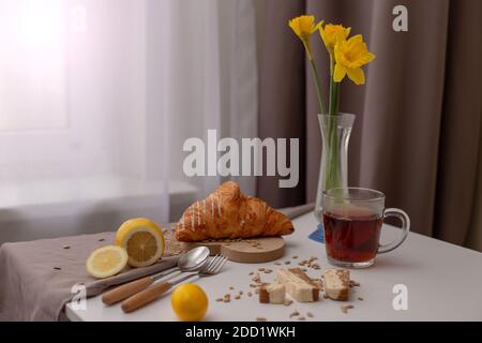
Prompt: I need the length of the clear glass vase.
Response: It comes to about 0.16 m.

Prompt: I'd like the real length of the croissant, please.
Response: I make the croissant about 0.16 m.

